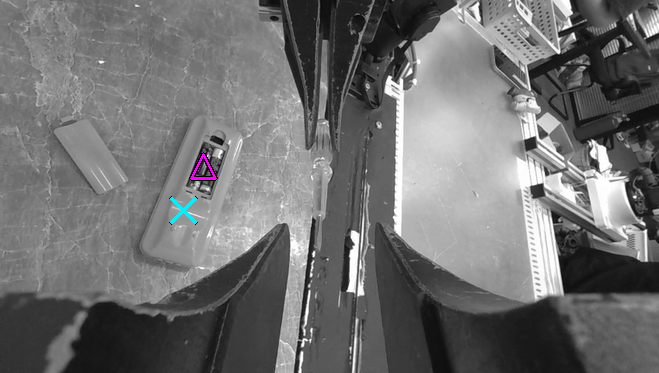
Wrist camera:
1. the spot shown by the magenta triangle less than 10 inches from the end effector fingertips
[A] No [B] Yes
B
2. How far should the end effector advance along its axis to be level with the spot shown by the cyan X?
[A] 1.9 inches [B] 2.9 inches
B
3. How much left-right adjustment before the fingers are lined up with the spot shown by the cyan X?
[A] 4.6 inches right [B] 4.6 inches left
B
